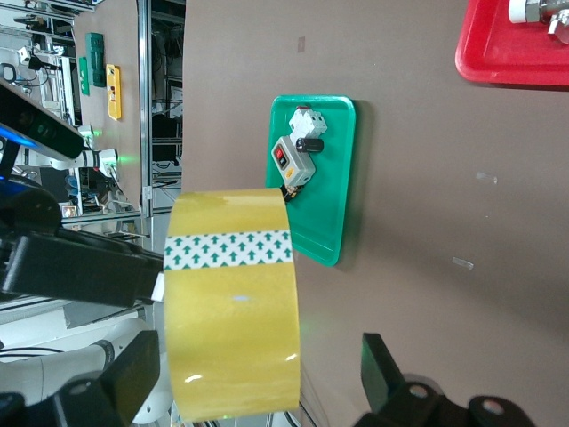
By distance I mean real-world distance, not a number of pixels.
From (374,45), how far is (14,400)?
641 millimetres

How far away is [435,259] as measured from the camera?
1.771 feet

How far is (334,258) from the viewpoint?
0.706m

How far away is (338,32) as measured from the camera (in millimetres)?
651

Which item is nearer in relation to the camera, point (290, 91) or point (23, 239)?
point (23, 239)

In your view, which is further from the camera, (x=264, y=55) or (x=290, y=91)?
(x=264, y=55)

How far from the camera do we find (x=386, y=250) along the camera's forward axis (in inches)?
24.24

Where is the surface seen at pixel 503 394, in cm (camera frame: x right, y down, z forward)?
(30.3, 25.1, 47.6)

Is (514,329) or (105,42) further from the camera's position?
(105,42)

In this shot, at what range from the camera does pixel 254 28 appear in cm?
87.8

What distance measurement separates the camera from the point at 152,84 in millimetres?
1843

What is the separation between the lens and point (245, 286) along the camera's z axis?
0.135m

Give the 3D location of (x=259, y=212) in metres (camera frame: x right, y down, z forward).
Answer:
(-0.012, -0.001, 0.152)

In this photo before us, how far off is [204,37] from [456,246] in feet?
3.343

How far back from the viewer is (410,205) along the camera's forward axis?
56.7 cm

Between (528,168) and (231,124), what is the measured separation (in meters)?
0.794

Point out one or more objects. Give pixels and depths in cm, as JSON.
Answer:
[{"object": "tape", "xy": [232, 310], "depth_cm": 13.3}]

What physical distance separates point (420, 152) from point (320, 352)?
51.1 centimetres
